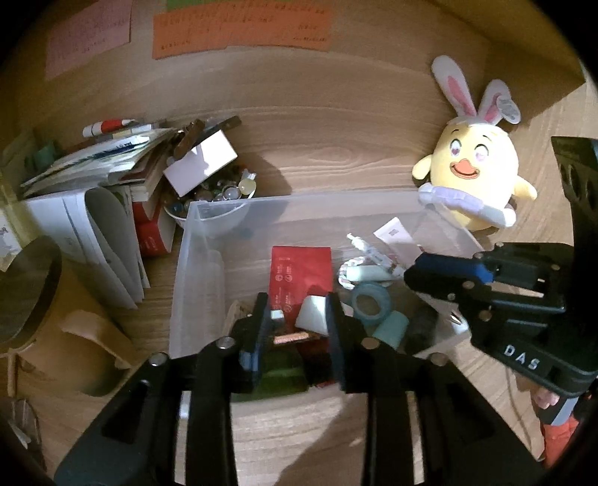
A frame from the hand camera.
So how far away from us is the point at x=235, y=425 in this picture?
(A) 0.201 metres
(B) 0.123 metres
(B)
What's nearer the camera in this picture, the point at x=339, y=131 or the point at x=369, y=184?
(A) the point at x=339, y=131
(B) the point at x=369, y=184
(A)
Looking at this photo, what's the depth of the point at x=275, y=340?
(A) 0.141 metres
(B) 0.227 metres
(A)
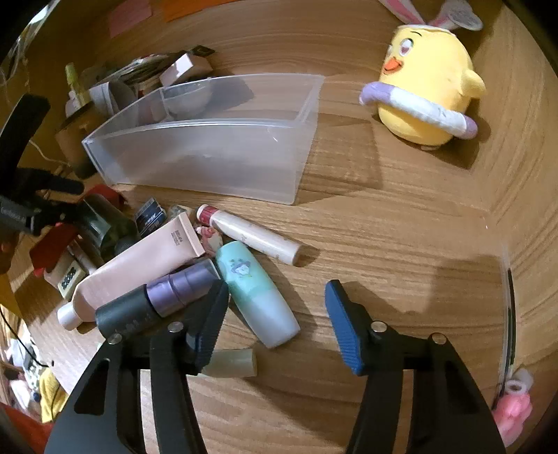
So how far away from us is the point at x=152, y=264 in this picture?
(A) 0.077 metres
(B) 0.116 metres
(B)
What's nearer the camera in this picture, the point at x=243, y=377 or the point at x=328, y=157?
(A) the point at x=243, y=377
(B) the point at x=328, y=157
(A)
Looking at this photo, what's the depth of the point at x=331, y=109?
(A) 0.153 metres
(B) 0.304 metres
(C) 0.603 metres
(B)
